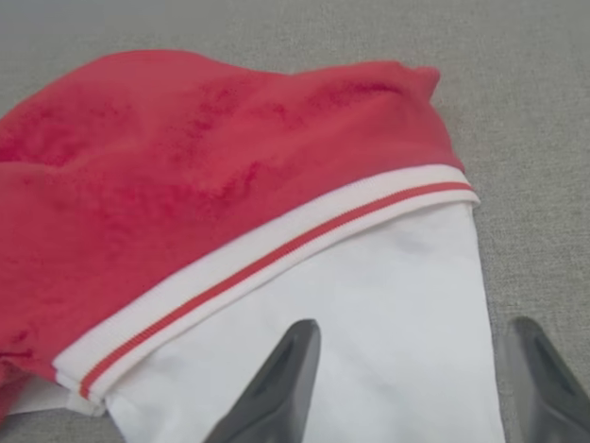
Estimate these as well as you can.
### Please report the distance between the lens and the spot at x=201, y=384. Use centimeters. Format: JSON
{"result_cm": 14.7}

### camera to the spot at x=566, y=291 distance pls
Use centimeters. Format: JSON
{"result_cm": 14.7}

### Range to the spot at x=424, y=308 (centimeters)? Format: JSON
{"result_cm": 15.4}

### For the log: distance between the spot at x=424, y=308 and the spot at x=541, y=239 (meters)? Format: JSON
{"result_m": 0.054}

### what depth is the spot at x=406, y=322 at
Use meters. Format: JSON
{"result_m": 0.153}

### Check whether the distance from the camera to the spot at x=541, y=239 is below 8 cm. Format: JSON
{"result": false}

